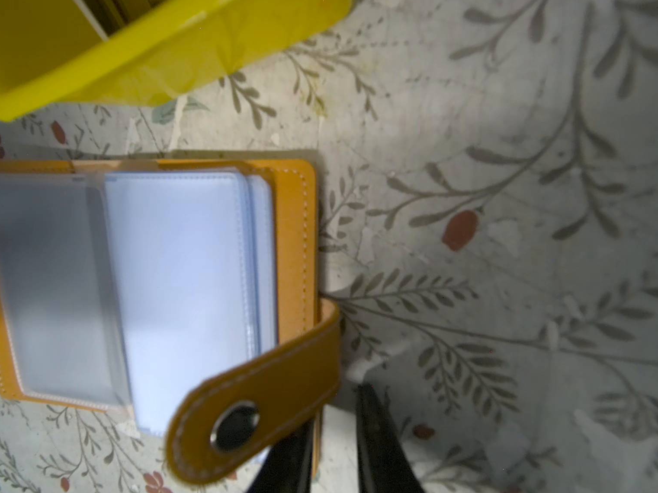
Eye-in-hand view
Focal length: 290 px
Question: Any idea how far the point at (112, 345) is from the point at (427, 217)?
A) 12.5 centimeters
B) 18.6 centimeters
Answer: A

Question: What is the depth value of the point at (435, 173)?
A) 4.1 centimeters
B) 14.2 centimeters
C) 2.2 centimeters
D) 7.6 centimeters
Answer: D

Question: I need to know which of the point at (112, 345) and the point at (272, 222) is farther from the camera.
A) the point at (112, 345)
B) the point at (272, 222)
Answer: A

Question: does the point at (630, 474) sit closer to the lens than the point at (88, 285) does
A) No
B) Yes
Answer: B

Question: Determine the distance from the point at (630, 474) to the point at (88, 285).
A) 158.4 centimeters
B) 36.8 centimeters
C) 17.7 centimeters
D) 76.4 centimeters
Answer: C

